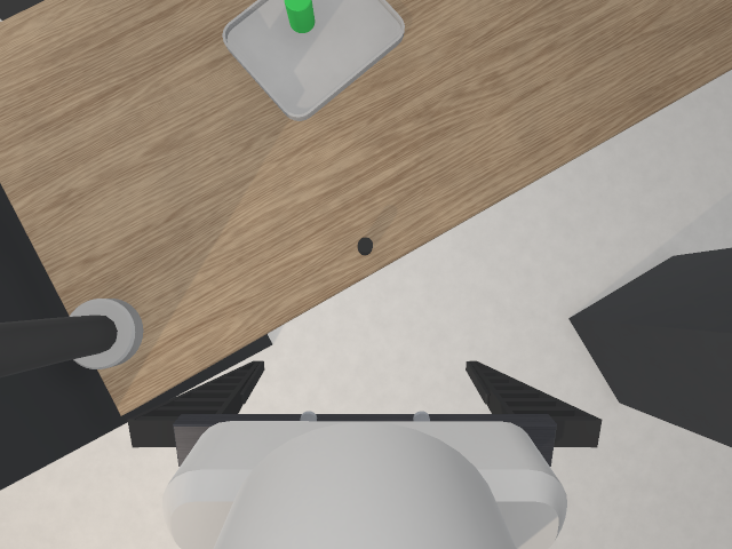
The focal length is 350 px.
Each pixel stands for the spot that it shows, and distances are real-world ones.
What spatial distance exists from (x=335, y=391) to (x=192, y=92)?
113.8 centimetres

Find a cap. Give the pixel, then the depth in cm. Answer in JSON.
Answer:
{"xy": [365, 246], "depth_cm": 44.5}

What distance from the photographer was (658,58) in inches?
19.94

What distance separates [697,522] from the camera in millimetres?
1360

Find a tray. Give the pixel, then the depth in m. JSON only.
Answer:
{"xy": [312, 54], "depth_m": 0.491}

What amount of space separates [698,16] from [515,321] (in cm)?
106.1

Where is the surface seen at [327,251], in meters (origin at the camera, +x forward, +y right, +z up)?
(0.475, -0.052, 0.032)

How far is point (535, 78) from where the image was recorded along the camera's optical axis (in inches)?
19.68

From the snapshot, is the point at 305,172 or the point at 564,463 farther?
the point at 564,463

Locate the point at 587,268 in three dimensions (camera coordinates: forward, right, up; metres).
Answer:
(1.423, 0.906, 0.026)

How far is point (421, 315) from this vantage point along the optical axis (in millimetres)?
1393

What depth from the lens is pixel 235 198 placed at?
1.565ft

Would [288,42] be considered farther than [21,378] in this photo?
Yes

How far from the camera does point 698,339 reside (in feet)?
2.89

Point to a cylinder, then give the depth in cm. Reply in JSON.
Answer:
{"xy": [300, 15], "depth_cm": 46.1}

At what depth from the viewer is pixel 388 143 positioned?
488 mm

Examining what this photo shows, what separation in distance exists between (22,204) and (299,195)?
14.66 inches

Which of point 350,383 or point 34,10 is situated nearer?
point 34,10

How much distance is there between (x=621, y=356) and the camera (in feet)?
3.97

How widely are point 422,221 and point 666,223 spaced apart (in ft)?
4.99
